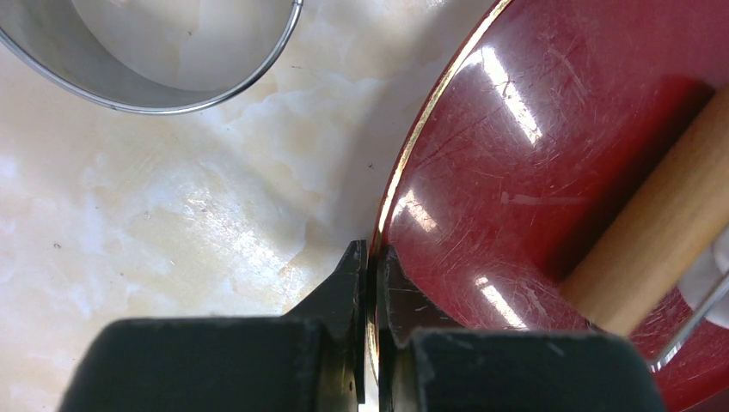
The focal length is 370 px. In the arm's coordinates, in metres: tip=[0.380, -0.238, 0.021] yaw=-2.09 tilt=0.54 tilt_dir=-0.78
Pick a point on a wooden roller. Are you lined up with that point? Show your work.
Wooden roller: at (671, 219)
Where the gripper would land: (370, 253)
Gap right in the picture ≈ 0.107 m
Gap up in the picture ≈ 0.018 m
Picture right, in the arm's axes = (cos(yaw), sin(yaw)) = (cos(-2.09), sin(-2.09)) = (-0.496, -0.868)
Picture up, in the arm's axes = (-sin(yaw), cos(yaw)) = (0.868, -0.496)
Move = gap right × picture right + gap up × picture up = 0.107 × (-0.496, -0.868) + 0.018 × (0.868, -0.496) = (-0.037, -0.102) m
New position = tip + move = (0.380, -0.238) + (-0.037, -0.102) = (0.343, -0.340) m
Length of the move = √((-0.037)² + (-0.102)²) = 0.109 m
Lined up (within 0.02 m)? 0.109 ≥ 0.02, so no
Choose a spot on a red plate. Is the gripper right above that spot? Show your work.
Red plate: at (575, 86)
Where the gripper would land: (370, 253)
Gap right in the picture ≈ 0.076 m
Gap up in the picture ≈ 0.064 m
Picture right, in the arm's axes = (cos(yaw), sin(yaw)) = (cos(-2.09), sin(-2.09)) = (-0.496, -0.868)
Picture up, in the arm's axes = (-sin(yaw), cos(yaw)) = (0.868, -0.496)
Move = gap right × picture right + gap up × picture up = 0.076 × (-0.496, -0.868) + 0.064 × (0.868, -0.496) = (0.018, -0.098) m
New position = tip + move = (0.380, -0.238) + (0.018, -0.098) = (0.398, -0.336) m
Length of the move = √(0.018² + (-0.098)²) = 0.100 m
Lined up (within 0.02 m)? 0.100 ≥ 0.02, so no
